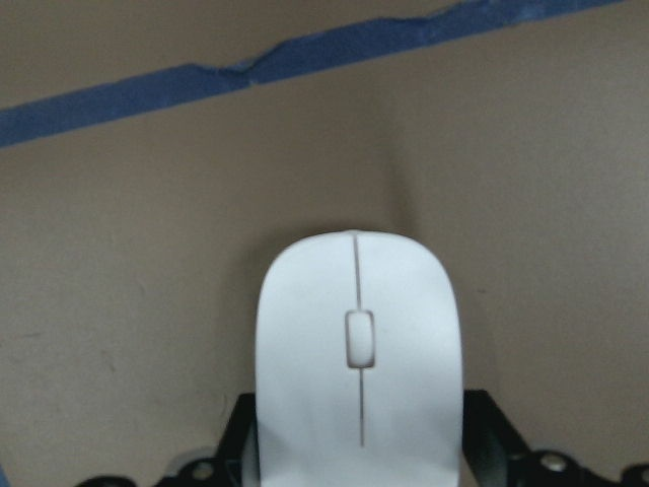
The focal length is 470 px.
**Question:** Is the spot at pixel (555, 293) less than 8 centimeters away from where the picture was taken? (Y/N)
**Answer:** N

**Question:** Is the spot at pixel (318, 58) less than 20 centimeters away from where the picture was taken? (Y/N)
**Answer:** Y

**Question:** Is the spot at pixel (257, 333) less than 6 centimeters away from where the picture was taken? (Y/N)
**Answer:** N

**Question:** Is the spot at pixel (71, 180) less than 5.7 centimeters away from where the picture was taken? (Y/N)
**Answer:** N

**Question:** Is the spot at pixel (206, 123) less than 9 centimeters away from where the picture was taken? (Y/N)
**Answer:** N

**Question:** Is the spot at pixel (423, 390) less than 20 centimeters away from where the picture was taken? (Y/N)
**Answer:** Y

